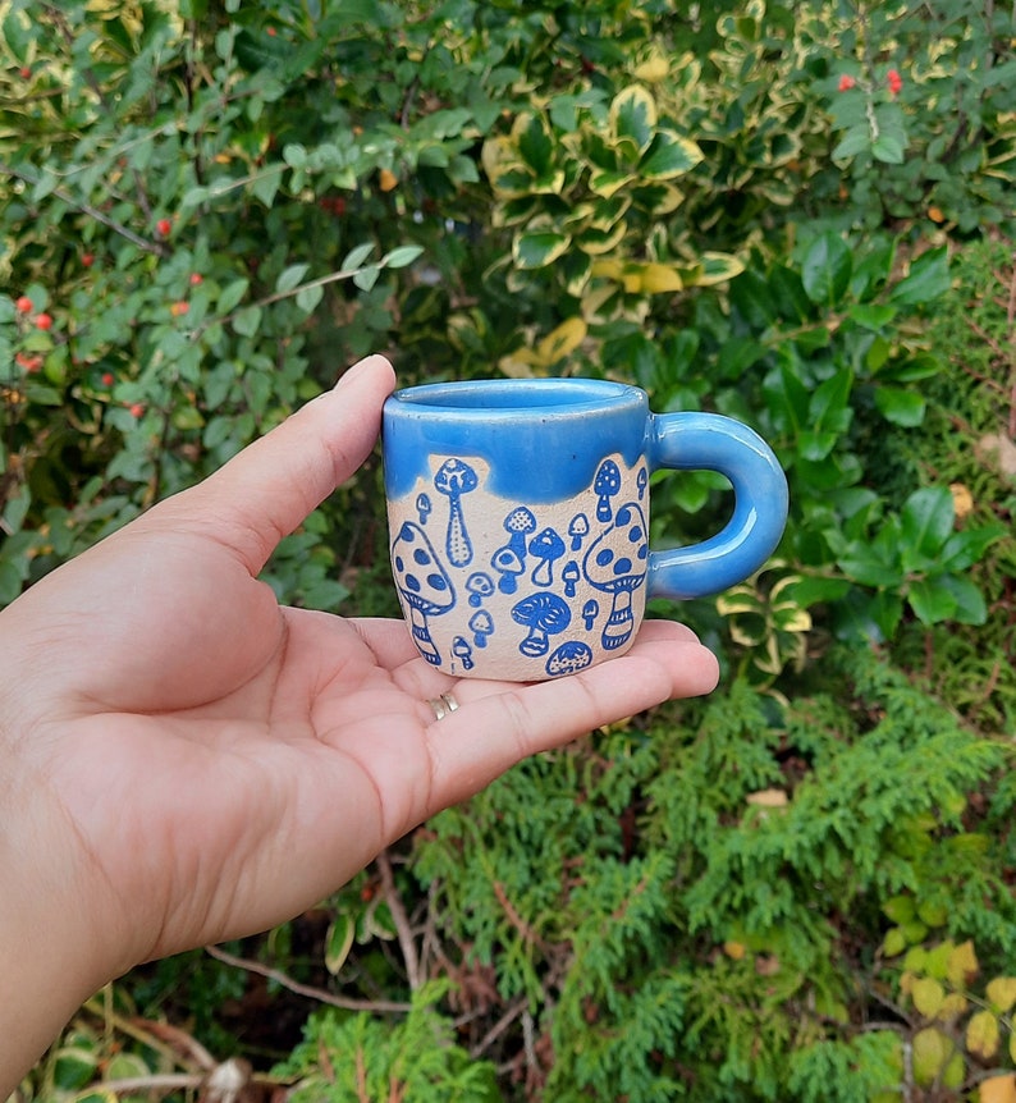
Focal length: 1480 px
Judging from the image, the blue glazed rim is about 6 centimetres long.
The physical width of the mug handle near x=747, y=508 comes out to 3 centimetres.
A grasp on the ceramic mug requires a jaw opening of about 9 centimetres.
